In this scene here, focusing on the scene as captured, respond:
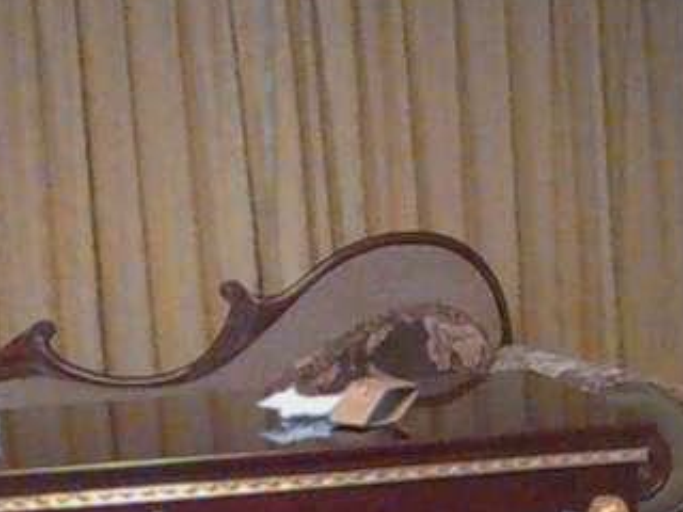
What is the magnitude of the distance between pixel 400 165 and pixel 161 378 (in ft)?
3.911

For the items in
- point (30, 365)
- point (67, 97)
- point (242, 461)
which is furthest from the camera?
point (67, 97)

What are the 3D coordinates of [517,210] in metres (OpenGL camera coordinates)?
(0.633, 0.161, -3.061)

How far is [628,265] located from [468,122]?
2.581ft

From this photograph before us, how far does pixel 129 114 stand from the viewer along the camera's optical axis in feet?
9.646

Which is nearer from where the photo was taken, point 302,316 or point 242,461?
point 242,461

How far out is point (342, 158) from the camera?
3.013 metres

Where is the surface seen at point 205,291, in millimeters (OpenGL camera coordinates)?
(-481, -128, -2953)

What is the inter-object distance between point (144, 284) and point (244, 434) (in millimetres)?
2098

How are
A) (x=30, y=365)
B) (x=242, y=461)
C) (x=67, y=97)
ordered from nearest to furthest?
(x=242, y=461) → (x=30, y=365) → (x=67, y=97)

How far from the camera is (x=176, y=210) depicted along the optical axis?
295.0 cm

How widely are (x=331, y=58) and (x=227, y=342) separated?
1154 mm

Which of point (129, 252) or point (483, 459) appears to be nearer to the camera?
point (483, 459)

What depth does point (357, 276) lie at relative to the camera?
2.442 meters

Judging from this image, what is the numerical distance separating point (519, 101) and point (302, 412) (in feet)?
7.600

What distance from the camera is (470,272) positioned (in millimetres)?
2485

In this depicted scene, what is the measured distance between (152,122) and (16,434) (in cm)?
206.8

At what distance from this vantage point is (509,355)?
88.79 inches

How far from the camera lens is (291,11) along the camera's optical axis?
9.897 feet

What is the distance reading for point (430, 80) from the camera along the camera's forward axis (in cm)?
305.7

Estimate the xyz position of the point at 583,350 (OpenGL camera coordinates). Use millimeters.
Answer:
(889, -353, -3071)

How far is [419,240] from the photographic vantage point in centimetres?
249.1

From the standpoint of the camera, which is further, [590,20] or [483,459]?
[590,20]
